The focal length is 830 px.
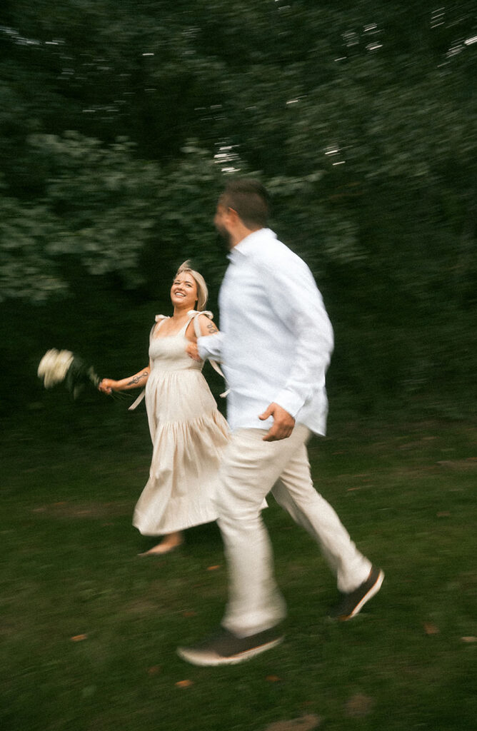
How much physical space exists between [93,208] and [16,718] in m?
5.25

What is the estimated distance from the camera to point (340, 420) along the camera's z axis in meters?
10.9

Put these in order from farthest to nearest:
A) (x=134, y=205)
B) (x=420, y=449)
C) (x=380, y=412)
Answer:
(x=380, y=412), (x=420, y=449), (x=134, y=205)

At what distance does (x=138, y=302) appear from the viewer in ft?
36.5

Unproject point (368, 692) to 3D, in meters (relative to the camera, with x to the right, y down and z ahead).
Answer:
(0.55, 1.39, 3.53)

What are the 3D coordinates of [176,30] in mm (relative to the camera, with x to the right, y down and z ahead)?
(-643, -3492, 8672)

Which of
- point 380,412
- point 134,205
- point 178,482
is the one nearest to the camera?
point 178,482

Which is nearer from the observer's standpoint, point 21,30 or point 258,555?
point 258,555

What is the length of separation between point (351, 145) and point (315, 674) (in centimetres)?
603

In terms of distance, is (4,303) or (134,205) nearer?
(134,205)

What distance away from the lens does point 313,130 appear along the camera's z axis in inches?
328

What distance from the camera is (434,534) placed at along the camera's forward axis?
19.4ft

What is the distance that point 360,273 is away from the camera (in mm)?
11117

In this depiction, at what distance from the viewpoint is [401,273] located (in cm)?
1057

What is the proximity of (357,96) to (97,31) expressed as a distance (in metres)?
2.71

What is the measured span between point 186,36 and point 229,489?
21.1 feet

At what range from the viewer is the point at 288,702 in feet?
11.5

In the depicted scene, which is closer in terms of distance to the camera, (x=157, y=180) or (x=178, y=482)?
(x=178, y=482)

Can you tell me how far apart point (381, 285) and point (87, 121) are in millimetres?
4406

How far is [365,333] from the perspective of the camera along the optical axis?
11070 millimetres

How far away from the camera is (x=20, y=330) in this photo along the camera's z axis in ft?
33.9

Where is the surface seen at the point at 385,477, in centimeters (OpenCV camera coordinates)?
(141, 108, 798)

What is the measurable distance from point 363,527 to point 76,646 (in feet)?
8.65
